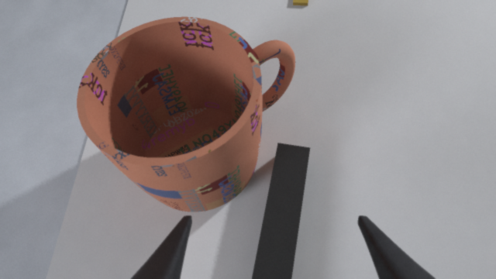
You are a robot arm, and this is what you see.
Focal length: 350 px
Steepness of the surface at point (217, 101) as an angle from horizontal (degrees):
83
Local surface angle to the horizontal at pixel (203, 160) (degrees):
90
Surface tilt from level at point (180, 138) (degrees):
0
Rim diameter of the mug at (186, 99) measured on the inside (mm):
84
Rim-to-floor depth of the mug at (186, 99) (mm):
78
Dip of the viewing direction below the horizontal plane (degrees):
61
